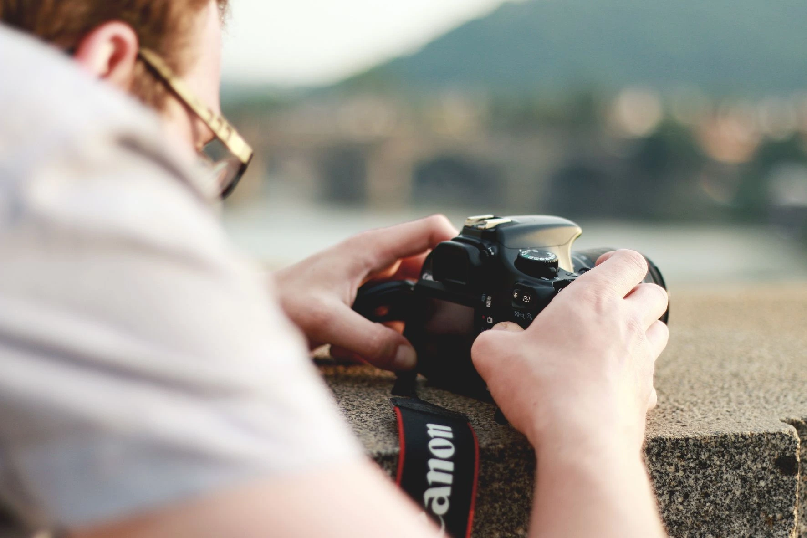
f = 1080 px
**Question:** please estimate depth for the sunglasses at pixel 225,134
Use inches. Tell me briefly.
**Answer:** 29.9 inches.

